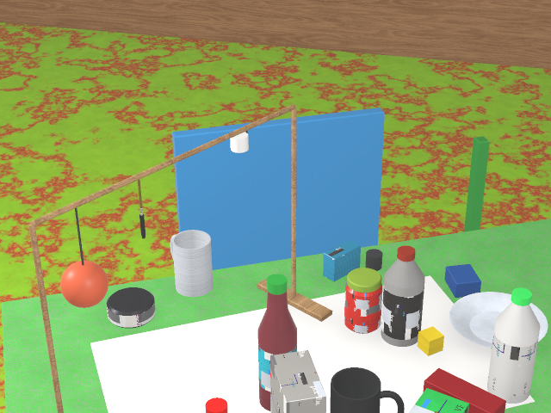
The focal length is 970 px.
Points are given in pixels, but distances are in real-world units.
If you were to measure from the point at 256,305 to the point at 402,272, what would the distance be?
0.307m

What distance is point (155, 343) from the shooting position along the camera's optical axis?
168.2 centimetres

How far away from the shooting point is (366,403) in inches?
54.95

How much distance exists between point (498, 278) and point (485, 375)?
0.298 m

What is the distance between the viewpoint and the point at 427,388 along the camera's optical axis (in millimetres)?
1471

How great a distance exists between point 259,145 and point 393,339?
1.344 metres

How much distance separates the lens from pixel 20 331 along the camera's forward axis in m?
1.717

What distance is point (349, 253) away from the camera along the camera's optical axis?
184.3 centimetres

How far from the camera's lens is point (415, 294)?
1.618m

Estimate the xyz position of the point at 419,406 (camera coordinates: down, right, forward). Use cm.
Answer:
(29.6, 21.3, 143.6)

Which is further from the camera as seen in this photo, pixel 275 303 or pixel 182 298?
pixel 182 298

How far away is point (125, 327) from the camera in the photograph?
1.717 m

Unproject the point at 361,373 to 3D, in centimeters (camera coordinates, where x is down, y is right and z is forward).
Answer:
(25.1, 12.8, 145.3)

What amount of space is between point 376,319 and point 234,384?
0.279 meters

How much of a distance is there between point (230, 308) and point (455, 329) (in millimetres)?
407

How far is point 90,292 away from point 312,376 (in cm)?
32.9

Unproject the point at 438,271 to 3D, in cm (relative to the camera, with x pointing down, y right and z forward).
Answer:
(12.5, 31.5, 187.1)

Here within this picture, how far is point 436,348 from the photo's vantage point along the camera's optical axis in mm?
1647

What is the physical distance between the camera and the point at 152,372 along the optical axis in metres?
1.614
